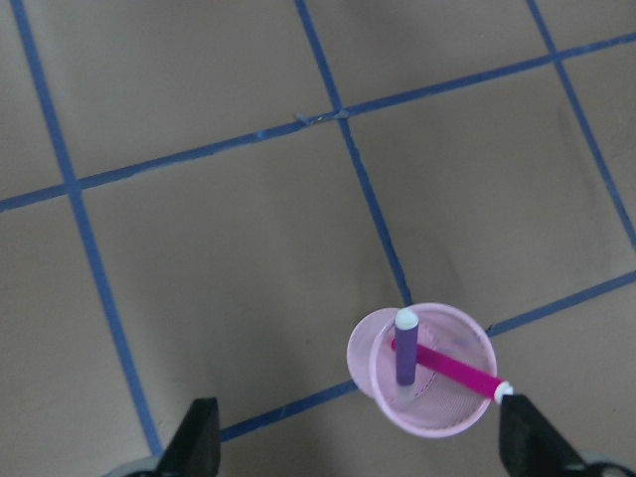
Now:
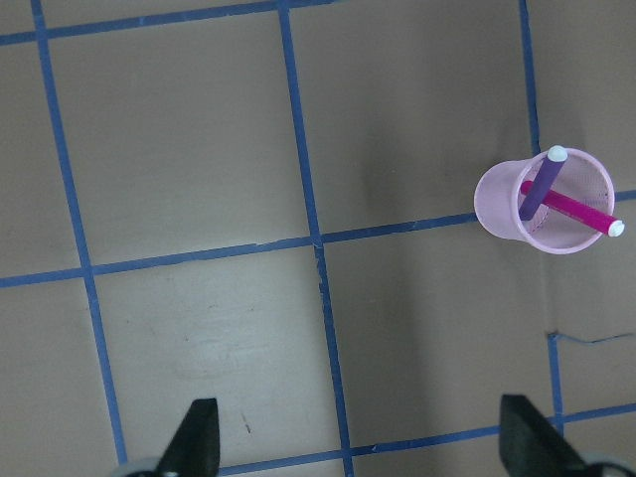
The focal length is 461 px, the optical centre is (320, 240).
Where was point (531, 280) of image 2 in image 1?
[441, 447]
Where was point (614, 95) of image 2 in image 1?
[474, 213]
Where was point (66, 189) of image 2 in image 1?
out of view
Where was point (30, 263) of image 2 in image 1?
out of view
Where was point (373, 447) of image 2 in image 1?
out of view
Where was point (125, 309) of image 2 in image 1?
out of view
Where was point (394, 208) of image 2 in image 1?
[252, 396]
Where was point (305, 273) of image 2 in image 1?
out of view
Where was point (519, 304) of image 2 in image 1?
out of view
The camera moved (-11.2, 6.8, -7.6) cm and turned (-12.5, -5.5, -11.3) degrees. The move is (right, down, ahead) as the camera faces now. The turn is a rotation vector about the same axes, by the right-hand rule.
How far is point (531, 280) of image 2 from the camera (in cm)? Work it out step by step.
Same point in image 1: (441, 447)
Lens distortion: small
With the camera's turn undone = (441, 447) rotated by (12.5, 5.5, 11.3) degrees = (447, 362)
Shift in x = 447 - 531 = -84 px
Pixels from centre = 447 - 320 = 127 px
Depth = (focal length * move right - pixels from centre * move ahead) / shift = (461 * (-11.2) - 127 * (-7.6)) / (-84) = (-5163.2 - (-965.2)) / (-84) = -4198 / (-84) = 50.0 cm
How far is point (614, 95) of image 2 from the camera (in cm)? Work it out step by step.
Same point in image 1: (474, 213)
Lens distortion: small
With the camera's turn undone = (474, 213) rotated by (12.5, 5.5, 11.3) degrees = (543, 145)
Shift in x = 543 - 614 = -71 px
Pixels from centre = 543 - 320 = 223 px
Depth = (focal length * move right - pixels from centre * move ahead) / shift = (461 * (-11.2) - 223 * (-7.6)) / (-71) = (-5163.2 - (-1694.8)) / (-71) = -3468.4 / (-71) = 48.9 cm
